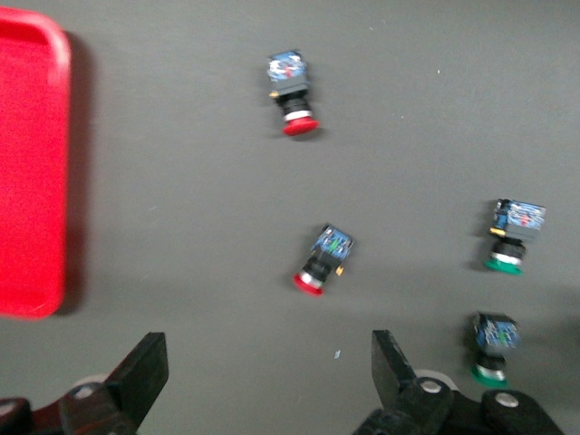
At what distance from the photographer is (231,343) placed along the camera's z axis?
0.42 metres

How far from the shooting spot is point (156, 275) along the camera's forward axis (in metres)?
0.41

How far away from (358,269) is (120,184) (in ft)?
0.94

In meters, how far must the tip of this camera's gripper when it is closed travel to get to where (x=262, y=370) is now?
0.29

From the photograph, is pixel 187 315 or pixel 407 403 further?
pixel 187 315

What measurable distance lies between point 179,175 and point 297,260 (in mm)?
164

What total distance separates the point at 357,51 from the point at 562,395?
1.503ft

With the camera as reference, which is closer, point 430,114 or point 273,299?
point 430,114

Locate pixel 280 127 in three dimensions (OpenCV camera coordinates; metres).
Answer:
(-0.013, -0.102, 0.379)

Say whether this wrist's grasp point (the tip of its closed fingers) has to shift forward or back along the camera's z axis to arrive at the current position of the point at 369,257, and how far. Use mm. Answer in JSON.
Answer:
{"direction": "forward", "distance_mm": 233}

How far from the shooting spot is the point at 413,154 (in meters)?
0.38

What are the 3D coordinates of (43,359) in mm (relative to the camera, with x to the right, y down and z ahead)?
(-317, 175, 442)

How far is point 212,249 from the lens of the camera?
406 millimetres

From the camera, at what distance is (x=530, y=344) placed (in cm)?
40.3

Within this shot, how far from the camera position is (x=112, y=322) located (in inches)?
16.85

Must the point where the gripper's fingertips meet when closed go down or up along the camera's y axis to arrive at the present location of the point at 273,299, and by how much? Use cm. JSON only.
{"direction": "down", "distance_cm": 2.9}

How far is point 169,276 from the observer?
414 millimetres

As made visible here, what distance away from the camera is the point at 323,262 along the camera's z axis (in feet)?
1.22

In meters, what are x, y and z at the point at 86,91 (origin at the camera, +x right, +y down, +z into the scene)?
(-0.227, -0.142, 0.383)

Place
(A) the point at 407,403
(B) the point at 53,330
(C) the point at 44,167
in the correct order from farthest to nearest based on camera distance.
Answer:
(B) the point at 53,330, (C) the point at 44,167, (A) the point at 407,403

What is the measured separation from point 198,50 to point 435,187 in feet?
0.96

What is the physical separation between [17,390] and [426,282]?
1.743ft

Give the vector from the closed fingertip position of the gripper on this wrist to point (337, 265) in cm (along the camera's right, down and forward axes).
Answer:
(5.7, -1.6, 20.6)

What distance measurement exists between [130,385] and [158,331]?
337mm

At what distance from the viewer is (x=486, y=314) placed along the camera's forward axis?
38.7 cm

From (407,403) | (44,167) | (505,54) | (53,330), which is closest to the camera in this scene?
(407,403)

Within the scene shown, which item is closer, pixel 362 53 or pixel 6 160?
pixel 362 53
